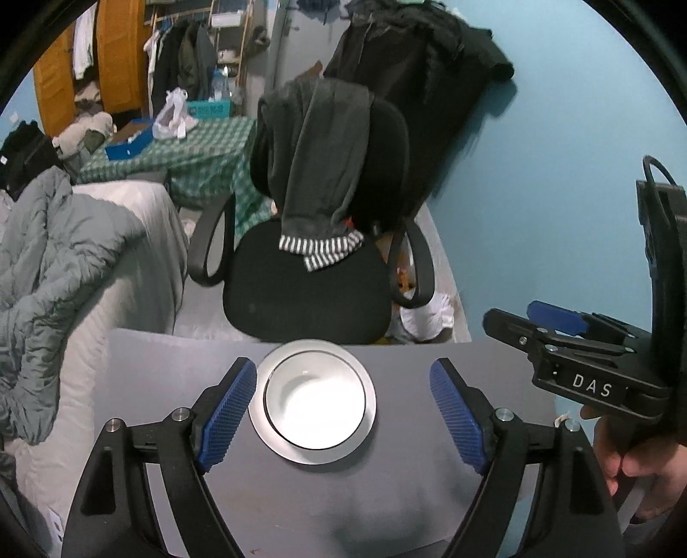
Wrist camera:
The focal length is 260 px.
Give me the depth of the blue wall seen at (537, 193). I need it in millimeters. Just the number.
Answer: 540
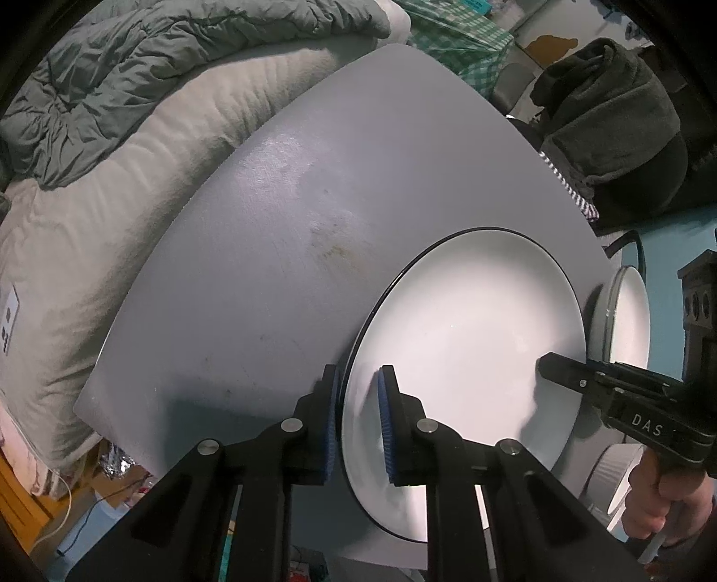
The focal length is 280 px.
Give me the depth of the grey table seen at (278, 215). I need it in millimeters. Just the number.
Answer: 134
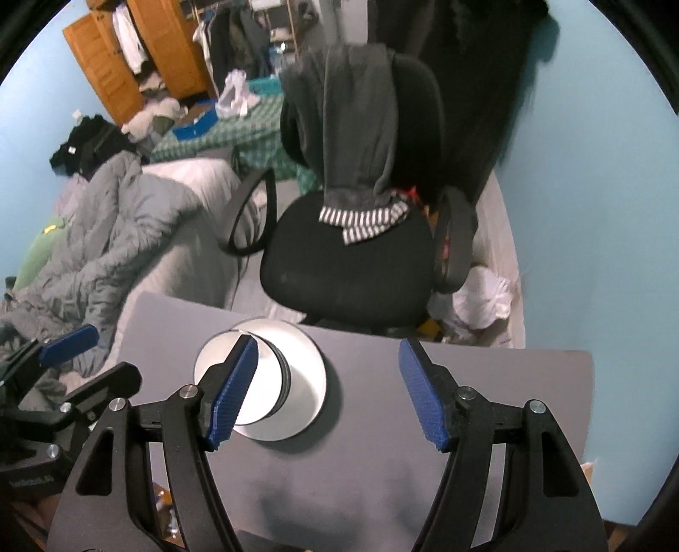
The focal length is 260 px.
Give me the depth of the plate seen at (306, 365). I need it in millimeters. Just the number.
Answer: 337
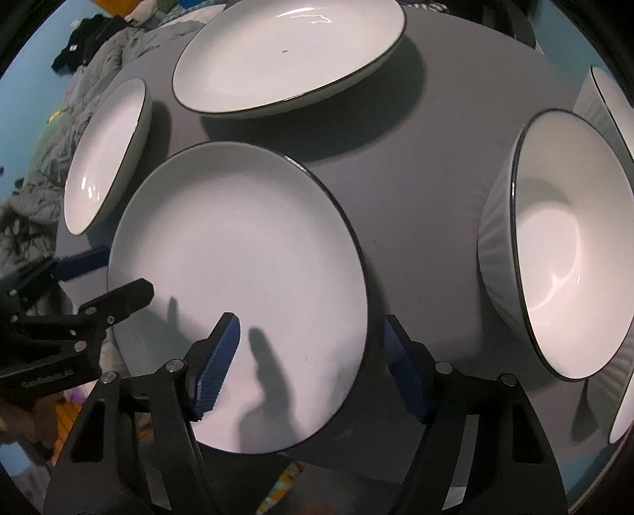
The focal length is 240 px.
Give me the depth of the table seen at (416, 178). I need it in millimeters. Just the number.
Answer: 122
